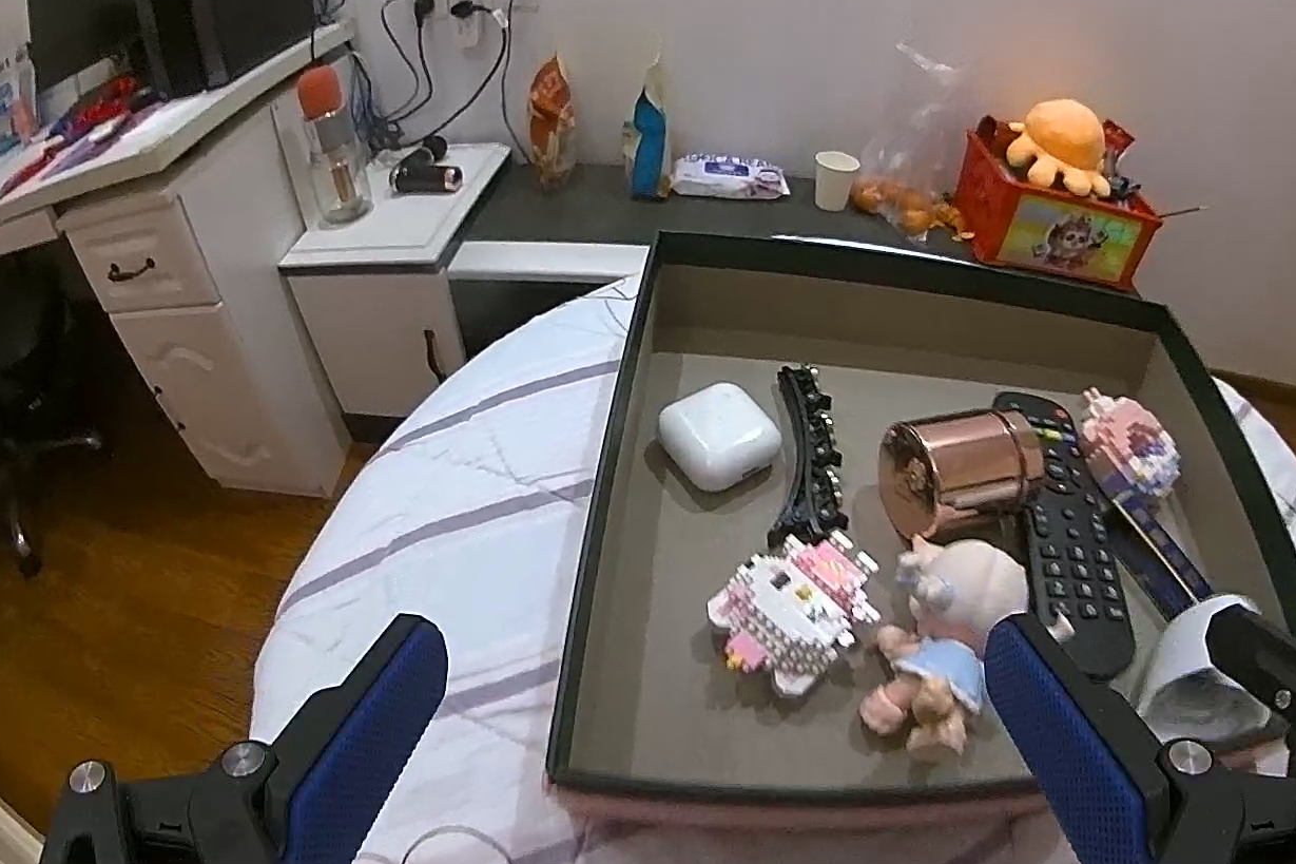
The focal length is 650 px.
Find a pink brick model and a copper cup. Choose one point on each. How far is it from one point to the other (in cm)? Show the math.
Pink brick model: at (787, 611), depth: about 19.6 cm
Copper cup: at (950, 473), depth: about 21.8 cm
Difference in the image plane: about 7.3 cm
Depth difference = 21.8 - 19.6 = 2.2 cm
Distance = sqrt(difference in the image plane^2 + depth difference^2) = sqrt(7.3^2 + 2.2^2) = 7.6 cm
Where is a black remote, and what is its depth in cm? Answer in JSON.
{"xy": [1068, 549], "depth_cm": 22.6}
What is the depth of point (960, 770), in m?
0.186
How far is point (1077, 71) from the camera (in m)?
0.902
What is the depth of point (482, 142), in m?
1.090
